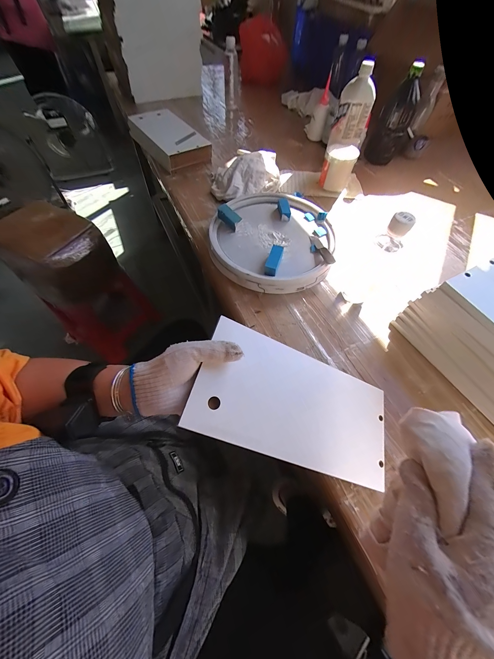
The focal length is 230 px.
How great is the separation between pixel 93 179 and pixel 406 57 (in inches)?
94.65

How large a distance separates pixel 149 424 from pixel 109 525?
230 mm

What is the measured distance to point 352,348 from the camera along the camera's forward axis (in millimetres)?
441

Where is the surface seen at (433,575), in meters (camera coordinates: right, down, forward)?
(0.123, 0.162, 0.153)

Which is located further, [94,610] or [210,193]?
[210,193]

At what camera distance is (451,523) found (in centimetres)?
16.9

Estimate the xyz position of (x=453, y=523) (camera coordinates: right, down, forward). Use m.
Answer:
(0.149, 0.140, 0.168)

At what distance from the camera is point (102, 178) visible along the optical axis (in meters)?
2.11

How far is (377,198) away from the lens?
0.69 metres

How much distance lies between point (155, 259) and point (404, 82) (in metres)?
1.38

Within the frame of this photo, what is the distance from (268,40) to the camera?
1048 millimetres

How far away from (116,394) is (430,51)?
137.7 cm

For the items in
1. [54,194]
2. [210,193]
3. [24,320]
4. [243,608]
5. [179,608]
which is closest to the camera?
[179,608]

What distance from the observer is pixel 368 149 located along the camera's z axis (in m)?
0.79

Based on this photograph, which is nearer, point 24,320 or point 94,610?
point 94,610

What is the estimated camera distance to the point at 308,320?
1.526 feet

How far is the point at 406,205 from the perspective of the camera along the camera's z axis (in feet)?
2.17

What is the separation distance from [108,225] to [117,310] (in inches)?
36.81

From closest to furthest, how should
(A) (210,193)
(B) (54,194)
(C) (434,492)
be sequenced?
(C) (434,492)
(A) (210,193)
(B) (54,194)

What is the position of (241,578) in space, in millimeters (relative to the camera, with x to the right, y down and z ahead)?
(-11, 484, 453)

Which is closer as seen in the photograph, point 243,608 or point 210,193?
point 243,608

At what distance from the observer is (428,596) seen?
0.15 metres
